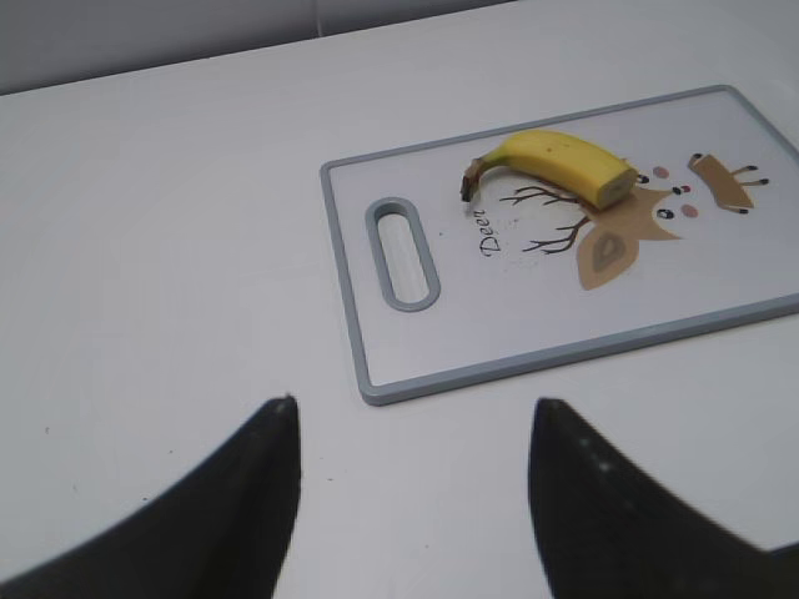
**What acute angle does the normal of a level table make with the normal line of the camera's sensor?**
37 degrees

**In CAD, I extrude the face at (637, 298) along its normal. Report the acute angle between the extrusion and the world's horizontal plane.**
89 degrees

